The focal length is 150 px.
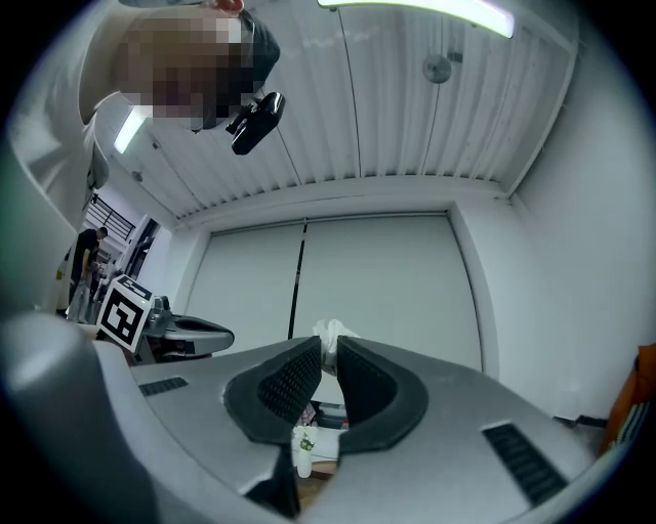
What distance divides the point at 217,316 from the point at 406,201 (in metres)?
2.58

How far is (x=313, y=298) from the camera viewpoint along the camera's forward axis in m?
1.48

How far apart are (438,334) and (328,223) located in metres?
1.62

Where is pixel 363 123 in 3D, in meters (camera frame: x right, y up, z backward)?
(0.312, 1.274, -1.134)

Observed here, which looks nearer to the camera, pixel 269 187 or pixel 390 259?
pixel 390 259

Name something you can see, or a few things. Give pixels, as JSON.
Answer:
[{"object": "white tea bag", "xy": [329, 334]}]

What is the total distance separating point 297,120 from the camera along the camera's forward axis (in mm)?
1134

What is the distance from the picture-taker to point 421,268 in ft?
4.51

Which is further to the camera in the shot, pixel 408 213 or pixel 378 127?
pixel 408 213

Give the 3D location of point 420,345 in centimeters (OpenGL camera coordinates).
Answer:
(76.4, -70.9, -109.4)

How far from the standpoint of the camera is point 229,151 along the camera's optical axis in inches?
54.25

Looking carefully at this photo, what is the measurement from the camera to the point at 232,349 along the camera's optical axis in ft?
4.55

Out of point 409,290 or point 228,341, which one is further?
point 409,290

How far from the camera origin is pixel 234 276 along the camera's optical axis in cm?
179.9

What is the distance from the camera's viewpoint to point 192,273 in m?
1.92

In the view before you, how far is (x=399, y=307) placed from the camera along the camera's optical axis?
1.27m

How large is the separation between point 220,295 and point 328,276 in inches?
55.68

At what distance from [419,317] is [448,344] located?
13.89 inches
